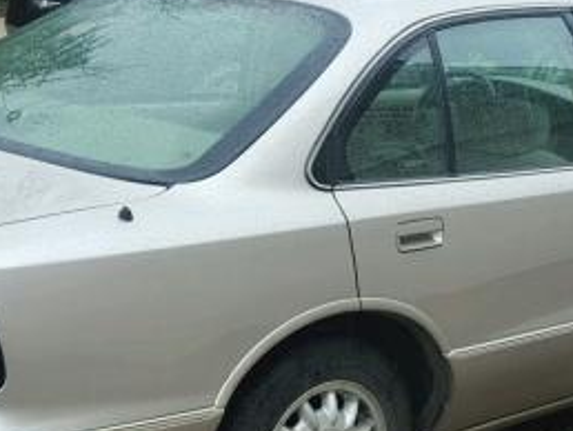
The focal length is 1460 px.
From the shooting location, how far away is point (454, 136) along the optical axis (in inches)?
155

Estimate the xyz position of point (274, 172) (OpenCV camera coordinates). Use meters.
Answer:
(-0.03, -0.10, 3.50)

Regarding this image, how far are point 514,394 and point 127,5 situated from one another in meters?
1.61

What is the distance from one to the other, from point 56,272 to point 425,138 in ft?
4.01

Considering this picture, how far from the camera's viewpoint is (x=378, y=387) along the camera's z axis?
3693 millimetres

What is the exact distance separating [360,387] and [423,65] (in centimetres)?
90

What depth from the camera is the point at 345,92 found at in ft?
12.1

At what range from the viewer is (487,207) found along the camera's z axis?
3878mm

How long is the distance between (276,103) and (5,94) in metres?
0.85

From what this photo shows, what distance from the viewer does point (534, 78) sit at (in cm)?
426

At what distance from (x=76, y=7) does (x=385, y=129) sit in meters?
1.26

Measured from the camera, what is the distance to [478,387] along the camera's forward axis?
3.94 meters

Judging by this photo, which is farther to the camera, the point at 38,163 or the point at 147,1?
the point at 147,1

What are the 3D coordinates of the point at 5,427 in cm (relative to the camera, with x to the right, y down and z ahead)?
(-58, 44, 300)

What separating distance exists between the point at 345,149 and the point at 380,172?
13cm

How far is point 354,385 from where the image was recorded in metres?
3.63

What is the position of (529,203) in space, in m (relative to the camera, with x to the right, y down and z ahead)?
(0.67, -0.03, 3.99)

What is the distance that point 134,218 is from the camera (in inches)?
127

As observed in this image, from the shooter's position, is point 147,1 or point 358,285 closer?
point 358,285

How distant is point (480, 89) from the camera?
13.4ft
